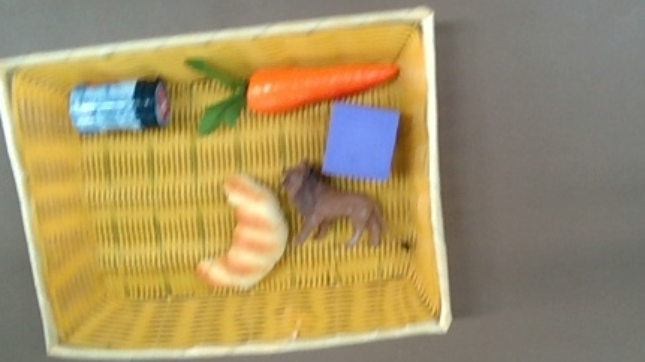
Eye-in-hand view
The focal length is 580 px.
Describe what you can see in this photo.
A yellow woven basket with a pale rim sits on a plain grey-brown surface. Inside it are an orange carrot with green leaves, a purple block, a brown lion figure, a curved croissant-like item and a shiny cylinder with a dark end. The image is slightly blurry.
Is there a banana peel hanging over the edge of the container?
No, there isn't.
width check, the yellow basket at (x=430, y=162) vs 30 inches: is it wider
Nope.
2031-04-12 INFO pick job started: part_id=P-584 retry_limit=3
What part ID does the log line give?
P-584
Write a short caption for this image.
Assorted toy items in a woven basket
